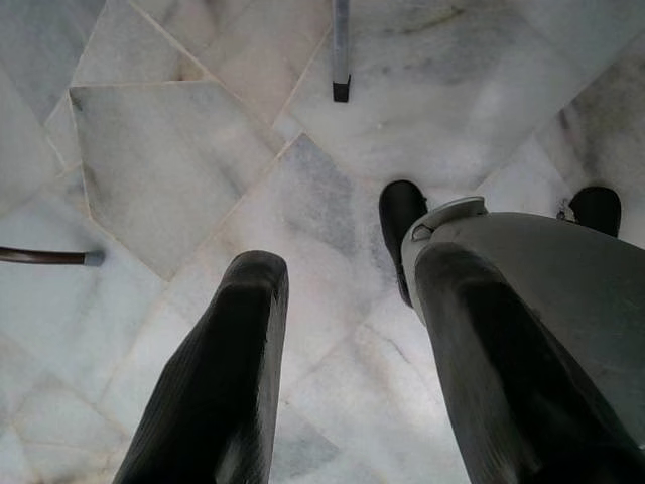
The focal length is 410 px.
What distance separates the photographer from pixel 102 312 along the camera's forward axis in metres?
0.704

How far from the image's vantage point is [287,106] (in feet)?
1.975

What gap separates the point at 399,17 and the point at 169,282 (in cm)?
53.8

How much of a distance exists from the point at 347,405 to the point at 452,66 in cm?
54.9

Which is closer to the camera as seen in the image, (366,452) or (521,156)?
(521,156)

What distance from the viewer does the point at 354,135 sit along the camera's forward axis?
599mm

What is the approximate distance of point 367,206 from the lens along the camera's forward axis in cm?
61.5

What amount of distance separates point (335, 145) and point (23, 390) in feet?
2.416

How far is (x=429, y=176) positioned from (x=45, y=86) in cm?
61.9

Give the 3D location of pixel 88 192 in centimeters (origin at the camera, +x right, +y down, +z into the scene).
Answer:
(-39.3, -8.1, 66.7)

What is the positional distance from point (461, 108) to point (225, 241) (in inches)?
16.04

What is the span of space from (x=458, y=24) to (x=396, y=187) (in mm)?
236

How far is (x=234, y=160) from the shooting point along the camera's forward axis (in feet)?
2.057

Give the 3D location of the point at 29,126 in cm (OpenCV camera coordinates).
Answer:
(-48.4, -18.7, 65.8)

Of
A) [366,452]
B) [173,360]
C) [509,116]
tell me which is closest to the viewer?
[173,360]

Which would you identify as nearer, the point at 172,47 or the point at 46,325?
the point at 172,47

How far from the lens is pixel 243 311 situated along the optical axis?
0.225ft

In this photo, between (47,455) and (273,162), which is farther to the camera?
(47,455)

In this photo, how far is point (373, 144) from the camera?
1.962 ft

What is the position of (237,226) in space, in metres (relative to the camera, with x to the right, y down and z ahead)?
(-0.141, -0.023, 0.645)

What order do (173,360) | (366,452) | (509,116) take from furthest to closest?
(366,452), (509,116), (173,360)

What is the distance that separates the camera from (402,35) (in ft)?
1.861

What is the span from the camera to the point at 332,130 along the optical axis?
0.601 m
